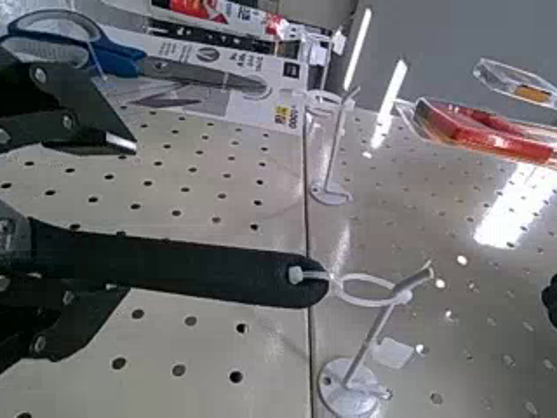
What's the camera's distance to the surface at (462, 263), in millimetres? No need to be exact. Reply in plain English. From where the picture was taken, the surface at (462, 263) is about 295 millimeters away.
Tell me which of the surface at (458, 229) and the surface at (77, 363) is more distant from the lens. Reply in plain English. Of the surface at (458, 229) and the surface at (77, 363), the one with the larger depth is the surface at (458, 229).
closer one? the surface at (543, 133) / the surface at (296, 391)
Reply in plain English. For the surface at (543, 133) versus the surface at (296, 391), closer to the camera is the surface at (296, 391).
closer one? the surface at (455, 263) / the surface at (425, 42)
Reply in plain English. Comparing how far the surface at (455, 263) and the surface at (425, 42) are from the camera, the nearer is the surface at (455, 263).
Checking: how far is the surface at (543, 133) from the surface at (77, 363), in millimetres? No need to be exact. Reply in plain English. The straight-line distance between the surface at (543, 133) and the surface at (77, 363) is 380 millimeters.
How far is it from the surface at (455, 263) over to the surface at (296, 391), in millimetres? No need to be exact. Reply in plain English. Straight-line distance, the surface at (455, 263) to the surface at (296, 391): 173 millimeters.
